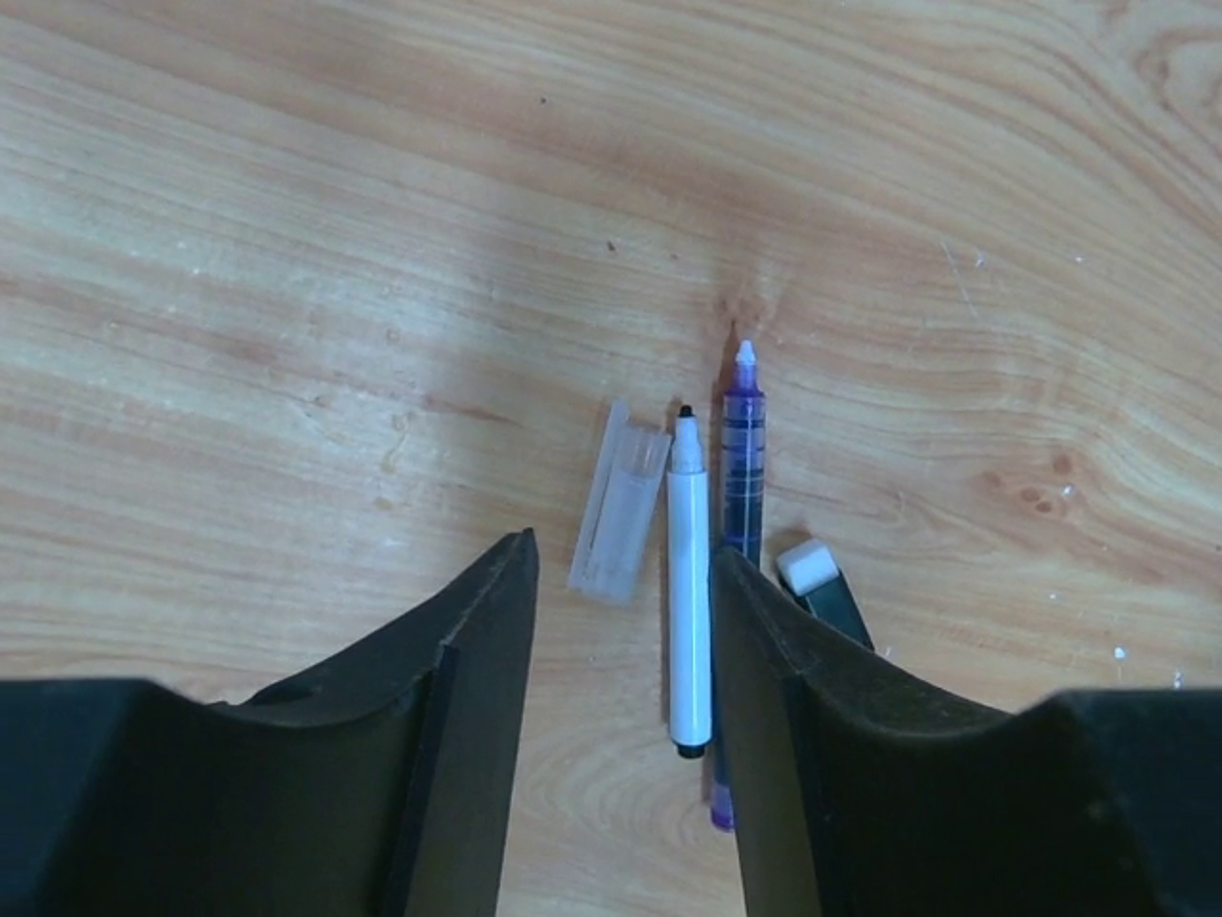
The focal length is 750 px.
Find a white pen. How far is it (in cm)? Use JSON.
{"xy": [690, 478], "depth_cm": 16.7}
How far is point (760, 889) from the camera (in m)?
0.08
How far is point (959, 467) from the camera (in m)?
0.18
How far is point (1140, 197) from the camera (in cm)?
17.3
